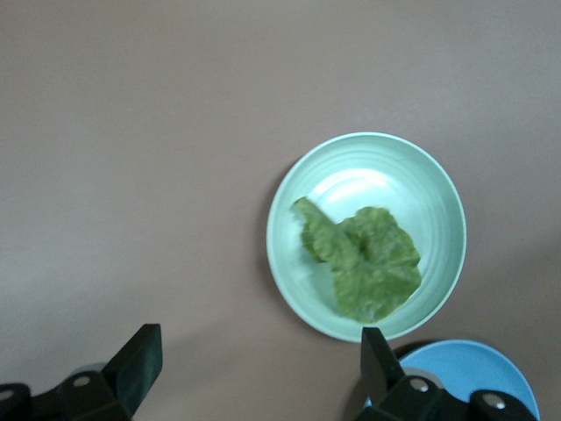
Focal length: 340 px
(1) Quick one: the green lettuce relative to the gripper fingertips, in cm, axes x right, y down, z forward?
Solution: (9.8, -1.9, 16.6)
